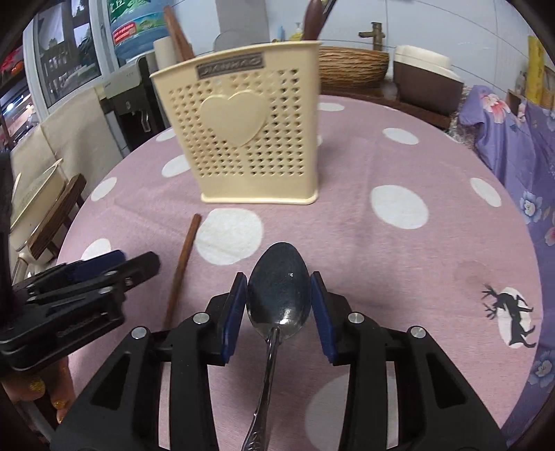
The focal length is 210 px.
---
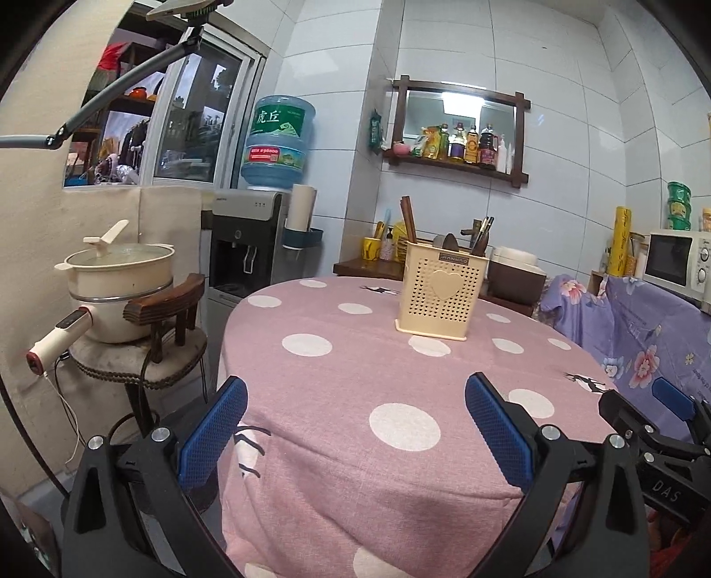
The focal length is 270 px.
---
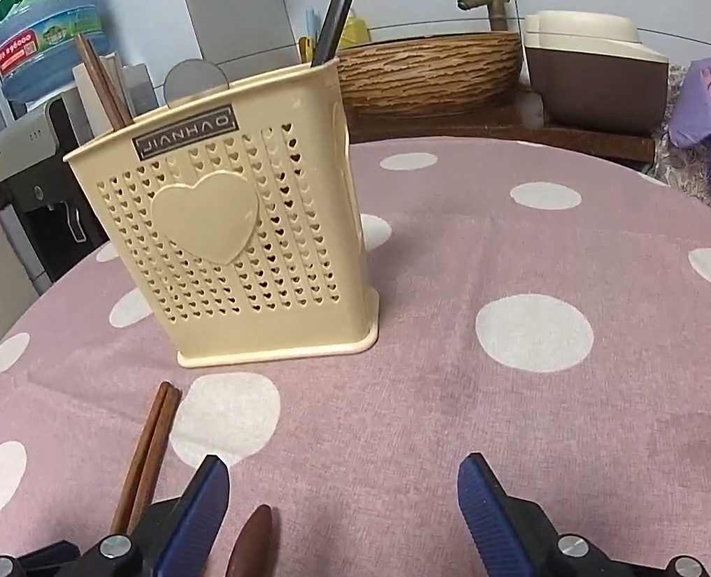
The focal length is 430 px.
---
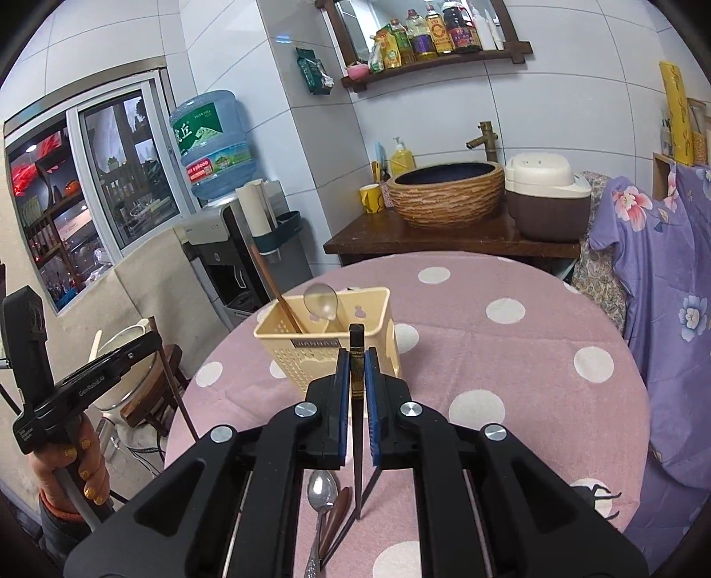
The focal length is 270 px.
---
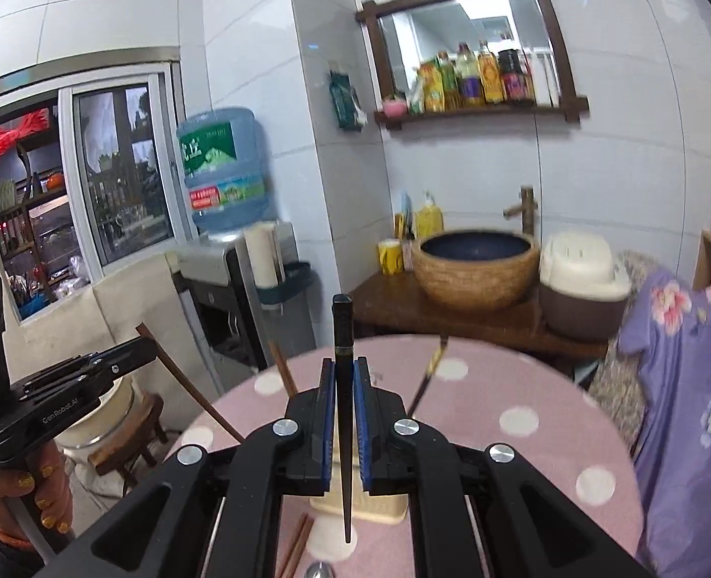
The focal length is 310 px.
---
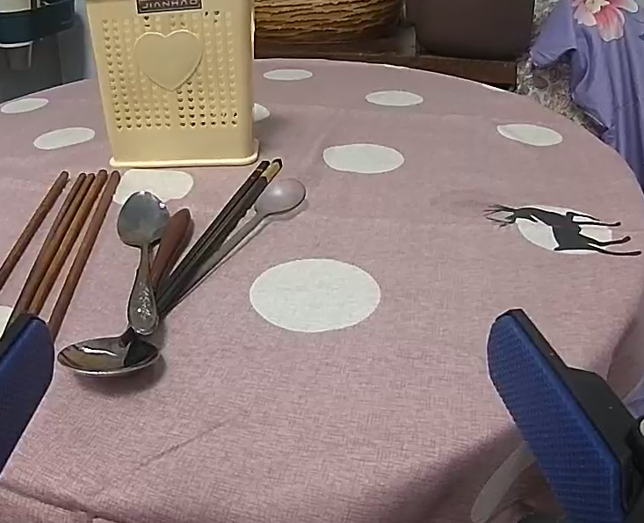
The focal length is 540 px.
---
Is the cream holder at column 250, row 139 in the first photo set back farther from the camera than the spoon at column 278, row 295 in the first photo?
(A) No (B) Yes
(B) Yes
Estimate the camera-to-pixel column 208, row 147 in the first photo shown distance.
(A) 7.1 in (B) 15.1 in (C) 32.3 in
(A) 7.1 in
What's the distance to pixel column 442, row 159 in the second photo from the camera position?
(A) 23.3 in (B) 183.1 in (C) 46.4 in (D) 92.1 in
(C) 46.4 in
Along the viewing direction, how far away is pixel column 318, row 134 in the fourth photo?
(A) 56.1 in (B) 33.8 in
(B) 33.8 in
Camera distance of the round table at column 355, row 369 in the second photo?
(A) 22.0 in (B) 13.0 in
(B) 13.0 in
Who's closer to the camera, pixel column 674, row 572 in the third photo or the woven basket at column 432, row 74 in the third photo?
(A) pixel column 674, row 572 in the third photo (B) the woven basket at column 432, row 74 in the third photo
(A) pixel column 674, row 572 in the third photo
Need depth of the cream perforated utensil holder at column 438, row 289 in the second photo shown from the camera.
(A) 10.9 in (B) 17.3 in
(B) 17.3 in
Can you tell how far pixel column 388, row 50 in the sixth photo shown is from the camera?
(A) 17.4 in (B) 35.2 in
(B) 35.2 in
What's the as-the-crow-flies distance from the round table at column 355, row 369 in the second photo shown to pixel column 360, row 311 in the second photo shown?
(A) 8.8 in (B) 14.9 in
(A) 8.8 in
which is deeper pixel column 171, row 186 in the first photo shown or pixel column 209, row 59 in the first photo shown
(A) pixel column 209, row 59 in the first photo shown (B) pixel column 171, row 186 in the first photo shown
(B) pixel column 171, row 186 in the first photo shown
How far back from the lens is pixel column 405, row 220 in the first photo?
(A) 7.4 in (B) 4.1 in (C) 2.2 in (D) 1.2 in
(A) 7.4 in
